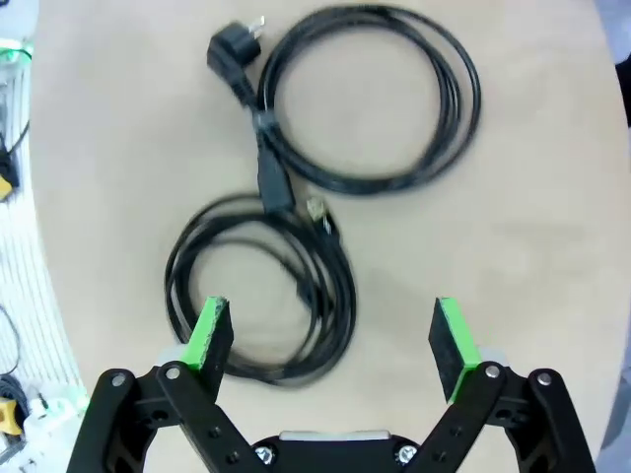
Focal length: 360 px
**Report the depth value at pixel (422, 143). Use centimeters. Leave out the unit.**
24.4

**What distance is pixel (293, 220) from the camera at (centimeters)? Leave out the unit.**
25.8

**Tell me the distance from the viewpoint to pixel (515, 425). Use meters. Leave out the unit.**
0.091

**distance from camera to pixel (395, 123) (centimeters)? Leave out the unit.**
24.4

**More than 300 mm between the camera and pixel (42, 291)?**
yes

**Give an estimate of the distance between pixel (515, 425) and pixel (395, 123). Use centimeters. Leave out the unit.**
21.1

